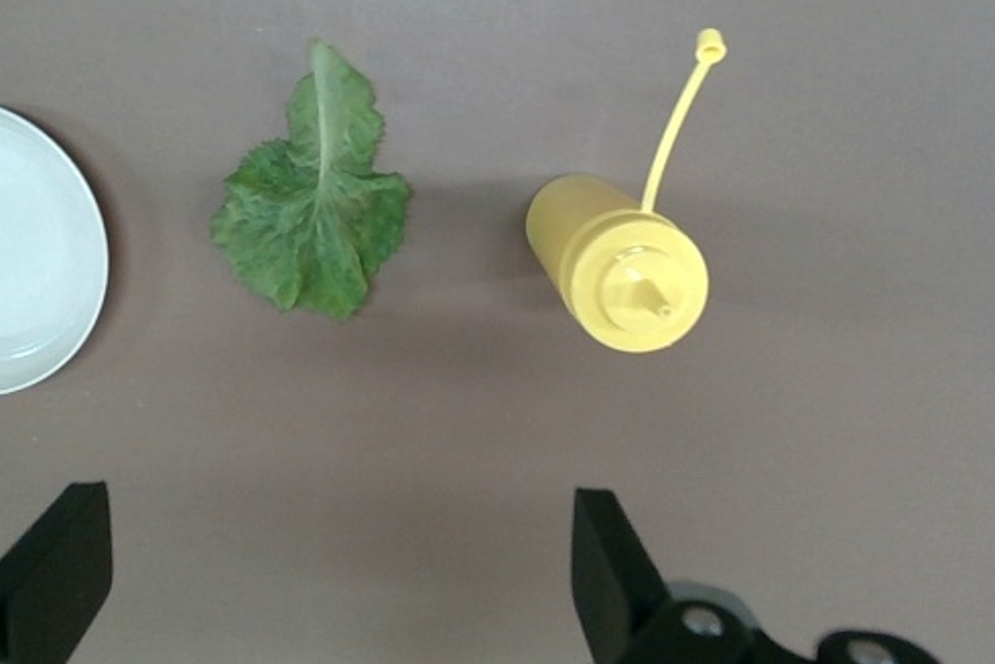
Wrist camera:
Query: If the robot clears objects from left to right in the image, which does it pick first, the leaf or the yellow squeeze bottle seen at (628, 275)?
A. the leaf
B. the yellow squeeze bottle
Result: A
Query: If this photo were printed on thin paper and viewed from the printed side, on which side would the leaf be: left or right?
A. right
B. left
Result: B
